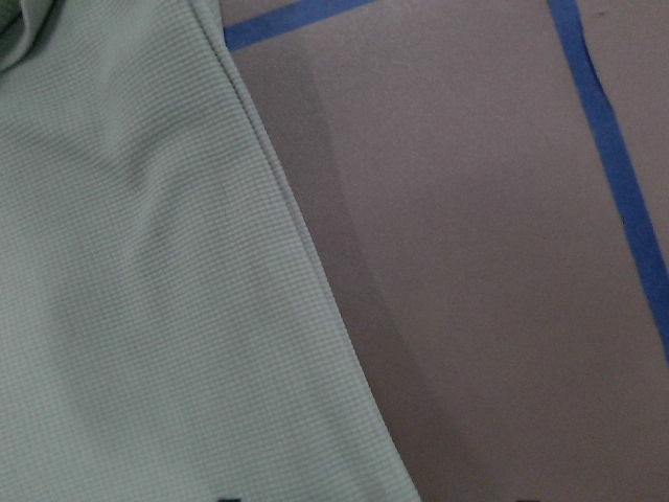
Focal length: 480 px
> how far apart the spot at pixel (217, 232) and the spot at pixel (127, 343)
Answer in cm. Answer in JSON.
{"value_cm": 5.7}
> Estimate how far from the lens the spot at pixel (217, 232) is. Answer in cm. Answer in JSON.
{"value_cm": 17.7}
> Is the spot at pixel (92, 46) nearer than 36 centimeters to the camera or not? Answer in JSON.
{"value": true}
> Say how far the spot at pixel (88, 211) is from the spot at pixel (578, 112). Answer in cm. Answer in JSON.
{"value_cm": 19.1}
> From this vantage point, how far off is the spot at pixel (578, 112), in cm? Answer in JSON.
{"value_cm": 17.8}
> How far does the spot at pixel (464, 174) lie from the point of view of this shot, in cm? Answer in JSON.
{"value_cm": 18.1}
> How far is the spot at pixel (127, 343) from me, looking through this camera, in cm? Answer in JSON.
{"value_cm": 18.6}
